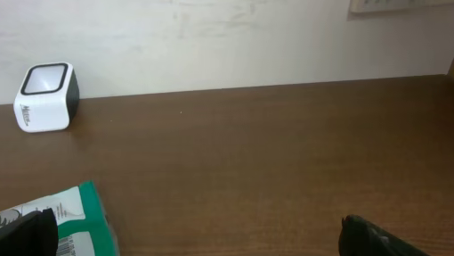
is the gripper right of the green package Yes.
With 22 centimetres more along my pointing direction, would I still be short of the green package? No.
